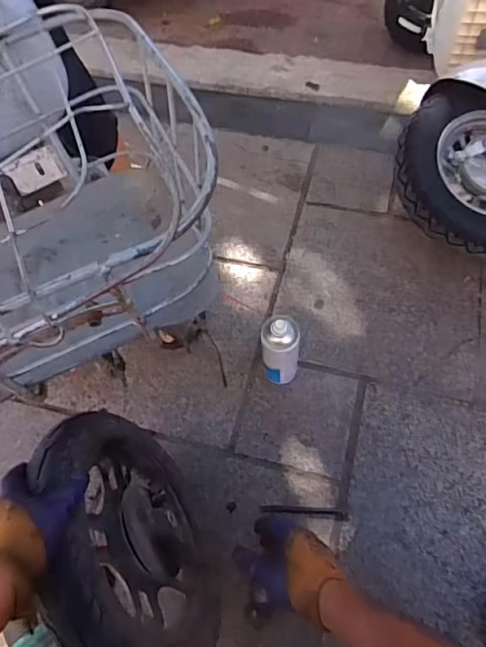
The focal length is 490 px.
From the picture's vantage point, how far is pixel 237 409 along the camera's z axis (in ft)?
3.03

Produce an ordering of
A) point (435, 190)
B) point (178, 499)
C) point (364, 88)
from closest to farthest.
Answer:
point (178, 499) < point (435, 190) < point (364, 88)

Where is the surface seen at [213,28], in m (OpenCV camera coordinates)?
(-0.093, -0.926, 1.533)

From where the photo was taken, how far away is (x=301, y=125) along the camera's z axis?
1.31 metres

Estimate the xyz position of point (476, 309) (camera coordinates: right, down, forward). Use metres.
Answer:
(0.472, -0.029, 0.989)

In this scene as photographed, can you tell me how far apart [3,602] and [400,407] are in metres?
0.70

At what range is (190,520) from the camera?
76.5 cm

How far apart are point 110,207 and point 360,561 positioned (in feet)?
2.16

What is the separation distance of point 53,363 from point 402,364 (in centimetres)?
72.9

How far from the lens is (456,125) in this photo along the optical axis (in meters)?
0.94

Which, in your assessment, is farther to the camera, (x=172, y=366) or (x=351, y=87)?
(x=351, y=87)

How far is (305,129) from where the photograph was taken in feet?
4.28

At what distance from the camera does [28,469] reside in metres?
0.56

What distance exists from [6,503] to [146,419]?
435mm

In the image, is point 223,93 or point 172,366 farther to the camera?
point 223,93

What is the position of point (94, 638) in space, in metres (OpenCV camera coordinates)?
(-0.143, 0.304, 0.472)

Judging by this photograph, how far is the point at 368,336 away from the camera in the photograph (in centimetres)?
98.1

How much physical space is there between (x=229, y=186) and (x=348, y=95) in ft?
1.56

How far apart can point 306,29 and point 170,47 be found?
0.42m

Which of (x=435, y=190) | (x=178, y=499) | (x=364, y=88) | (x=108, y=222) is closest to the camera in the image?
(x=108, y=222)

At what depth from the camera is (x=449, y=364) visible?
3.094ft

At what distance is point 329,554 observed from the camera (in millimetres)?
646

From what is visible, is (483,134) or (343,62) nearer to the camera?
(483,134)
